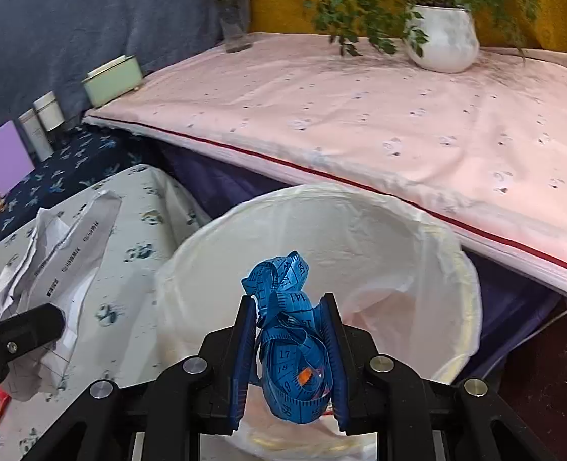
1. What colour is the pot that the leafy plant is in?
White
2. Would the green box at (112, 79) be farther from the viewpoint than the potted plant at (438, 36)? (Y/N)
Y
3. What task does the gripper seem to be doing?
Putting rubbish in a lined bin
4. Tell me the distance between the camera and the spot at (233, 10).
around 0.91 m
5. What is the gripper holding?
A crumpled blue wrapper or plastic bundle
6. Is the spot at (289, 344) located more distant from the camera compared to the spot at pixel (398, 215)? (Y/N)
N
